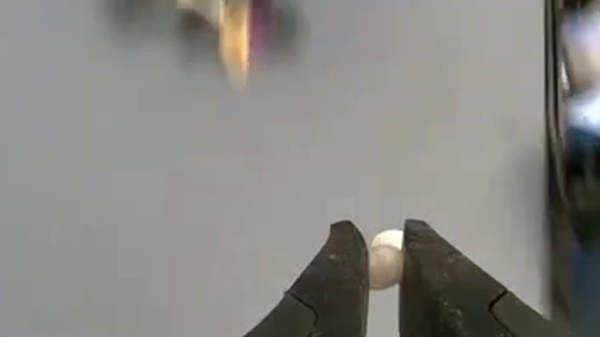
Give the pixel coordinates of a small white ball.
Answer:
(385,256)

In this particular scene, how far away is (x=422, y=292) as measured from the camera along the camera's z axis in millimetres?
77

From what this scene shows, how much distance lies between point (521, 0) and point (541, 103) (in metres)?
0.095

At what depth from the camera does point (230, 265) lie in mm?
236

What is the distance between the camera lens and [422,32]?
1.177 feet

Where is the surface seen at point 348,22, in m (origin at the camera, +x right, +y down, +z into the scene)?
(0.029, -0.086, 0.321)

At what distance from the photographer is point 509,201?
36.1 centimetres

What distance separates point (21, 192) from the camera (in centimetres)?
19.8

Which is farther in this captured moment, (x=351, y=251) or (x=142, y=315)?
(x=142, y=315)

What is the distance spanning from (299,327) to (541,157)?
38.1 cm

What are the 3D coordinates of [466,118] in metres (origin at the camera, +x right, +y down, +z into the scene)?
(0.110, -0.033, 0.360)

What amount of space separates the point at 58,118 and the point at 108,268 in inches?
2.42

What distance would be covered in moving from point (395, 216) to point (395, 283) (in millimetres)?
218

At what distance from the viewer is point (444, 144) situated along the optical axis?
1.116 feet

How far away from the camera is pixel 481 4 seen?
412mm

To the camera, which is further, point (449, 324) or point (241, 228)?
point (241, 228)

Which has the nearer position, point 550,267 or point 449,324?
point 449,324

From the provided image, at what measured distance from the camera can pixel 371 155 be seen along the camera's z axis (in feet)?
0.990
